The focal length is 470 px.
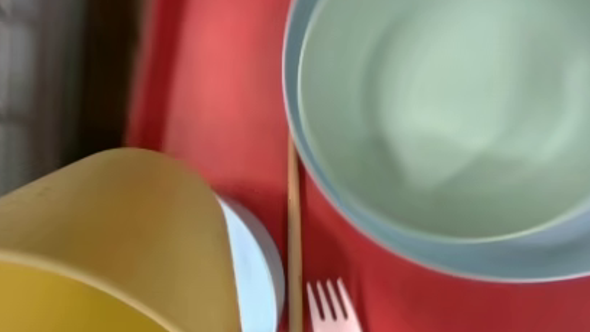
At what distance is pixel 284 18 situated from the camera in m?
0.25

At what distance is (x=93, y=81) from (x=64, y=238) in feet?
0.79

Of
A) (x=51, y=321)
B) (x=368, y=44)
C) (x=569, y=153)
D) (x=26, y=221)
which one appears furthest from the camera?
(x=368, y=44)

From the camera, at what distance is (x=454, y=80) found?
0.22 meters

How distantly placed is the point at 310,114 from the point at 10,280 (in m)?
0.15

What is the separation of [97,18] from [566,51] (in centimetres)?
24.9

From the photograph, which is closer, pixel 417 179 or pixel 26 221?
pixel 26 221

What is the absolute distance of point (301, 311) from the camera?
247 mm

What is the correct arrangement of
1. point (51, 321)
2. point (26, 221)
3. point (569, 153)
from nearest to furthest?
point (26, 221) → point (51, 321) → point (569, 153)

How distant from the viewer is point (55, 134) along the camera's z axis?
10.16 inches

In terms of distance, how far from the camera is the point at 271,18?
0.25 m

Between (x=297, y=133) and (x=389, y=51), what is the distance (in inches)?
2.25

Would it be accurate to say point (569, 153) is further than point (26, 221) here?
Yes

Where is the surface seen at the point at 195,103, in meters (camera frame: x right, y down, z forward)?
(-0.057, -0.036, 0.264)

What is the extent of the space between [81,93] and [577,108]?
0.26 m

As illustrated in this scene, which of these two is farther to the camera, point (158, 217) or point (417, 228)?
point (417, 228)

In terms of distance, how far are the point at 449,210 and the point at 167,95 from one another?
16.2 centimetres

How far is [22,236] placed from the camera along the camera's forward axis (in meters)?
0.07

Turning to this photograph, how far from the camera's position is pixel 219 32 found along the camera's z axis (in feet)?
0.84

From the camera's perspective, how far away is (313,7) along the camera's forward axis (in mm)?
227

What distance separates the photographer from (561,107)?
0.21 meters

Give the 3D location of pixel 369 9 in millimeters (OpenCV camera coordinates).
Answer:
(34, -73, 228)

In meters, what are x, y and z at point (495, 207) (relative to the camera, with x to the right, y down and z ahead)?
(0.088, 0.019, 0.218)
